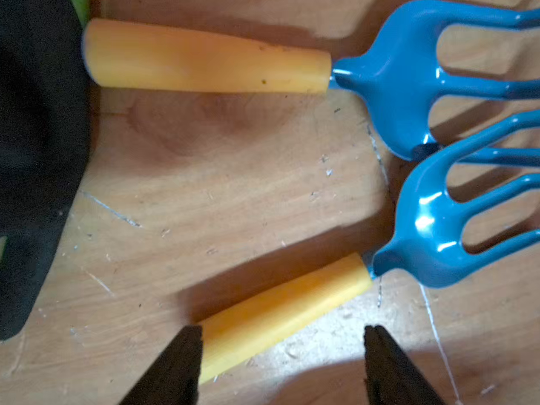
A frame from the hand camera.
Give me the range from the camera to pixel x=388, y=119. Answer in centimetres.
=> ~13.6 centimetres
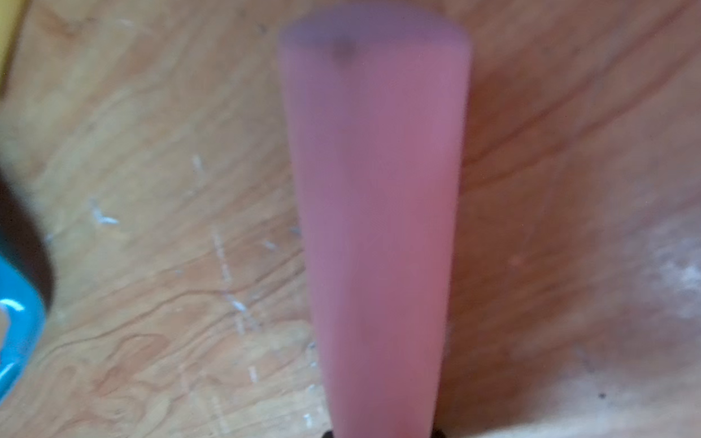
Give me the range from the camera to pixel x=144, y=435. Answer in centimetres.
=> ~15.0 centimetres
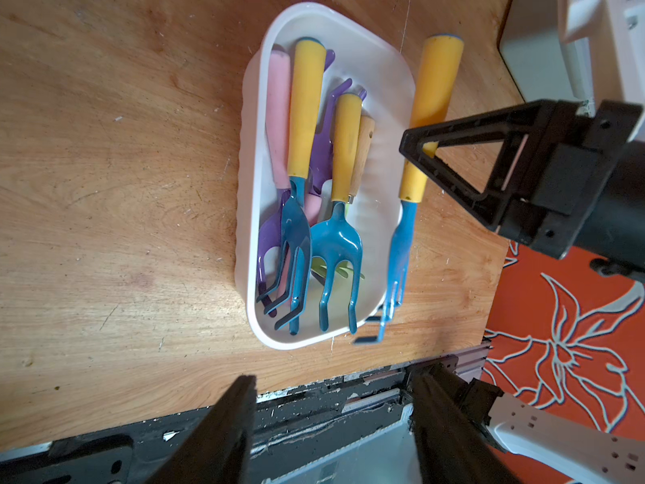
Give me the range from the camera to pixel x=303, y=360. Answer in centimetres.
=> ~33.3 centimetres
